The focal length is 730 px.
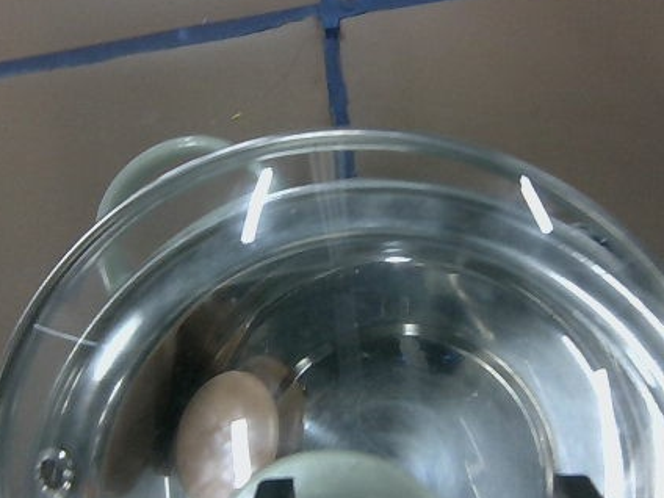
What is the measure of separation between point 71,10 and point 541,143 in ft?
0.85

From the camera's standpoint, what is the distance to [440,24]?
14.22 inches

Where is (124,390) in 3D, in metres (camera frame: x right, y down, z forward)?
(-0.073, 0.050, 0.262)

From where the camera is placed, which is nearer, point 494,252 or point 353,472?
point 353,472

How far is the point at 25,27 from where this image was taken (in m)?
0.40

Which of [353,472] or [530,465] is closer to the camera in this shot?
[353,472]

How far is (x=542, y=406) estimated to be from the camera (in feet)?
0.98

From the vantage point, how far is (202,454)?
0.30m

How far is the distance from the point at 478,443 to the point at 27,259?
0.26 m

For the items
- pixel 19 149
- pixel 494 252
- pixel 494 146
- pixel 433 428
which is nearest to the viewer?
pixel 494 252

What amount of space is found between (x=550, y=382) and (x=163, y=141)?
23.0cm

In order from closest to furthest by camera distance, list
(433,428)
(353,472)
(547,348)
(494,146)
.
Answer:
(353,472) < (547,348) < (433,428) < (494,146)

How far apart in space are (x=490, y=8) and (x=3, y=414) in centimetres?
27.8

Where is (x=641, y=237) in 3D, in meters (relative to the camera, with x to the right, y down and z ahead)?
(0.147, -0.006, 0.340)

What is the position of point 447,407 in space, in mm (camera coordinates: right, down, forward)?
(50, 69, 316)

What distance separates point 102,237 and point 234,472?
0.365ft

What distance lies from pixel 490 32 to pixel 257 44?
119mm

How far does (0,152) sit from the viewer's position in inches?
16.01

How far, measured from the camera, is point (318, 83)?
373mm

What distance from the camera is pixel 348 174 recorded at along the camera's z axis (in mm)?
361

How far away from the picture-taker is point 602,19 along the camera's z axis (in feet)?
1.14

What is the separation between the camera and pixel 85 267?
9.99 inches
